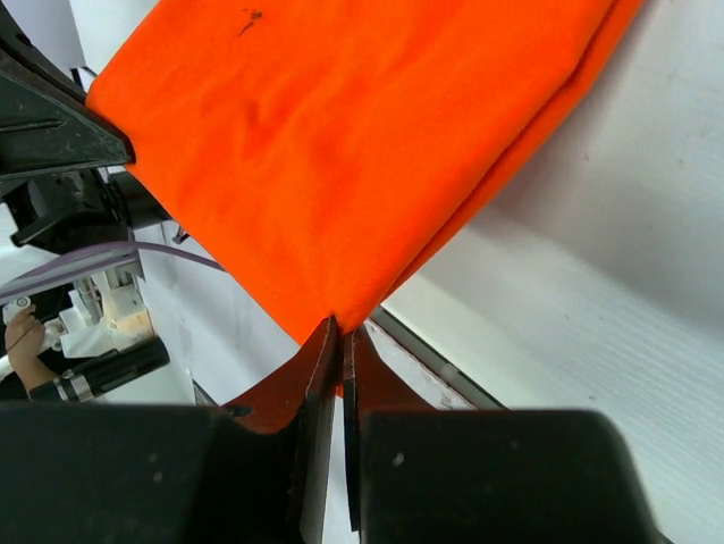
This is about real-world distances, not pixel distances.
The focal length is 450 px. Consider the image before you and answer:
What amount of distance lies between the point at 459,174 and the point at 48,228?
393 millimetres

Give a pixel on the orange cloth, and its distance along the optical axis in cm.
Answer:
(362, 147), 17.0 cm

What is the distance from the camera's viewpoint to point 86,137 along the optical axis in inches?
8.85

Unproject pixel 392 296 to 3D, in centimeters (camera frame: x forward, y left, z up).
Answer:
(27.4, -1.8, -1.5)

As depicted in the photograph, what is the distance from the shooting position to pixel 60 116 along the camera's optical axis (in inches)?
8.70

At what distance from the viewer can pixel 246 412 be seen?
0.071 metres

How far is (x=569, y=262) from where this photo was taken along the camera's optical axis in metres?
0.178

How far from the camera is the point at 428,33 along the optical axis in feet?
0.542

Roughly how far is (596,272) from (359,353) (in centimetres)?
11.2

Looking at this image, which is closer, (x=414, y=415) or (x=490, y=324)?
(x=414, y=415)

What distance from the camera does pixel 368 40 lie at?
18.0 centimetres

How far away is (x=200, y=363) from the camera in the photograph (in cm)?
75.8

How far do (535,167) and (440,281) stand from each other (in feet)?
0.268

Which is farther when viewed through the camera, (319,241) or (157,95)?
(157,95)

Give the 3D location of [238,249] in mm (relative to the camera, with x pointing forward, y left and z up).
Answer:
(185, 51, 9)

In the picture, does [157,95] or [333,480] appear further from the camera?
[157,95]

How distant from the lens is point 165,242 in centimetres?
62.4

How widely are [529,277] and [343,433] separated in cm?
17.2
